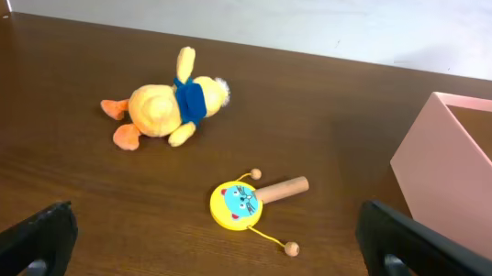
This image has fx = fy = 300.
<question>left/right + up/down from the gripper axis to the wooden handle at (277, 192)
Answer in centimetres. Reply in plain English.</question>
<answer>Go 5.9cm to the right and 13.0cm down.</answer>
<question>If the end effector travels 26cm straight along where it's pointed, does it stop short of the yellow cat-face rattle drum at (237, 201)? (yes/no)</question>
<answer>No</answer>
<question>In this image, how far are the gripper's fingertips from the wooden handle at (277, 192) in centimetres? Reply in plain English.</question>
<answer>Estimated at 21.4cm.</answer>
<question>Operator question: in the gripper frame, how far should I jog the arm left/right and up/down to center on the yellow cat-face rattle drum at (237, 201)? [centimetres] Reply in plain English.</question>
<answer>It's 1.8cm to the right and 12.8cm down.</answer>
